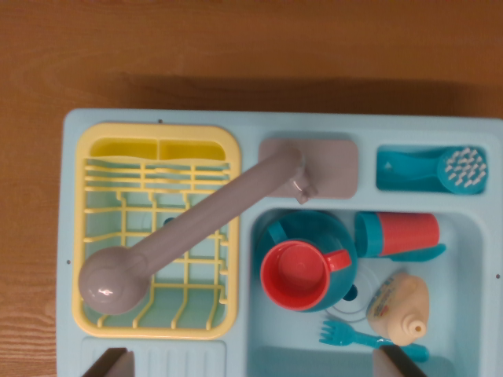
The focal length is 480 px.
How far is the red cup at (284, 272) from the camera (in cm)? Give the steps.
True span ≈ 5.9 cm
Opposite edges: (260, 268), (329, 281)
Span in the image = √((329 − 260)² + (281 − 268)²) = 70 px
Distance = focal length × true span / span in the image = 480 × 5.9 / 70 = 40.5 cm
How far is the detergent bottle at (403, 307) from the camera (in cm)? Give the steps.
True span ≈ 6.1 cm
Opposite edges: (387, 337), (419, 278)
Span in the image = √((419 − 387)² + (337 − 278)²) = 67 px
Distance = focal length × true span / span in the image = 480 × 6.1 / 67 = 43.7 cm
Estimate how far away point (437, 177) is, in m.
0.408
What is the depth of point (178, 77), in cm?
51.6
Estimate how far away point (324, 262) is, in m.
0.391
